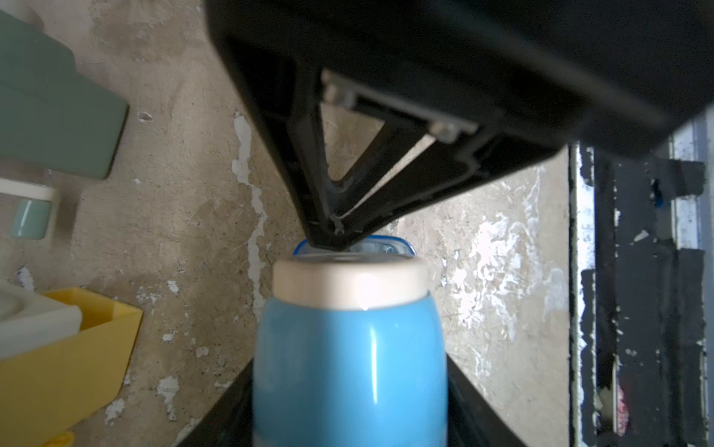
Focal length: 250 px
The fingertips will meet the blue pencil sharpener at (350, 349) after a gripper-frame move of 0.1 centimetres to the left, 4.0 centimetres up and 2.6 centimetres back.
